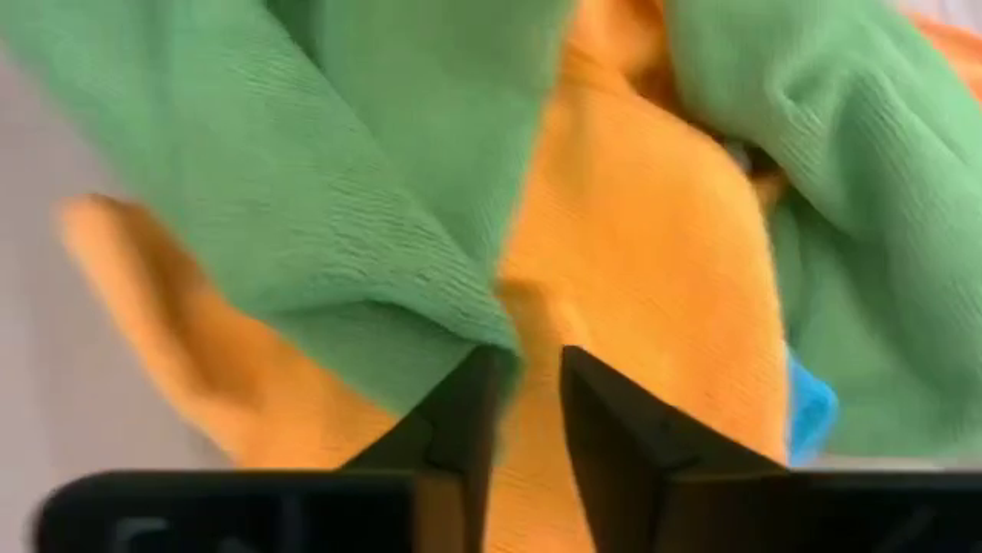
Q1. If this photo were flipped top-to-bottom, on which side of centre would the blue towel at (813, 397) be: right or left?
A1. right

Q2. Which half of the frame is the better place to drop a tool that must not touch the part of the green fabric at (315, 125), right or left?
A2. right

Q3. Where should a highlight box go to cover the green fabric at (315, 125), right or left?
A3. left

